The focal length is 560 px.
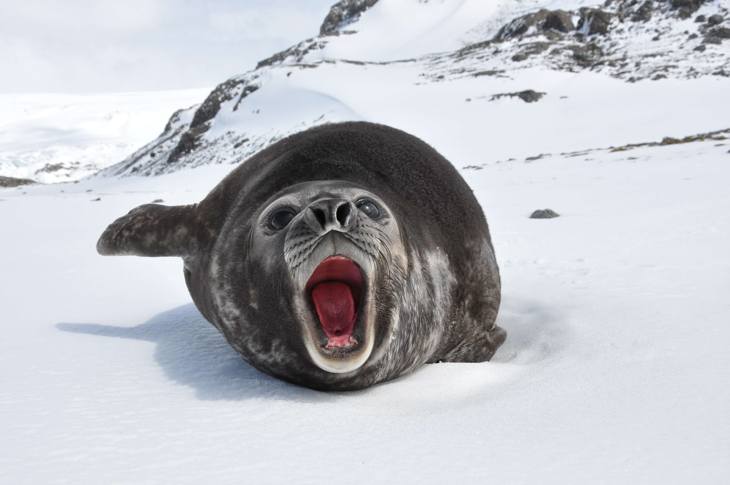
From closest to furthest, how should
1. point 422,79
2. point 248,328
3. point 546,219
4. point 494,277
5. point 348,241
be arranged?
point 348,241 → point 248,328 → point 494,277 → point 546,219 → point 422,79

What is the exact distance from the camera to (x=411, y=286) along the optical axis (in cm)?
257

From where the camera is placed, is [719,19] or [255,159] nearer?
[255,159]

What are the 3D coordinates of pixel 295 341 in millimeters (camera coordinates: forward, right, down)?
(2439, -301, 428)

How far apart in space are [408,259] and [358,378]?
0.58 m

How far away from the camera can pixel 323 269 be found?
2254 mm

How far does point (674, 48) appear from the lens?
33.6 metres

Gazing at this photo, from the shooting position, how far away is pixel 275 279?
2.44 metres

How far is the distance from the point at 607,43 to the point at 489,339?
40.3 m

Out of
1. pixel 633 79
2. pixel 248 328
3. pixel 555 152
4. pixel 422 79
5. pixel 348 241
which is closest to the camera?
pixel 348 241

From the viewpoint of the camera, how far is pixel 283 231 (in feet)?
7.98

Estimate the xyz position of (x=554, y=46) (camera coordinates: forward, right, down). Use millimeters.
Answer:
(37906, 12768, -13181)

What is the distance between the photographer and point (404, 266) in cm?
252

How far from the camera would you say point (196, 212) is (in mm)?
3590

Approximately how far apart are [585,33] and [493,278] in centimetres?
4255

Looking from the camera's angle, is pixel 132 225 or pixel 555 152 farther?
pixel 555 152

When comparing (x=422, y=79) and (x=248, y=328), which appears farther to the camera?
(x=422, y=79)

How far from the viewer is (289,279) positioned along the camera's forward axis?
7.54 ft

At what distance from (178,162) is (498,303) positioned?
35.9 meters

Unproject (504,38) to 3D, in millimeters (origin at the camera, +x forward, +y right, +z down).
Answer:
(46219, 11430, -16743)

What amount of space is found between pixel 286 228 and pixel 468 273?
125 centimetres

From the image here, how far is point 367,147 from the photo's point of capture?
349 centimetres

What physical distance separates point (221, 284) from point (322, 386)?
801 mm
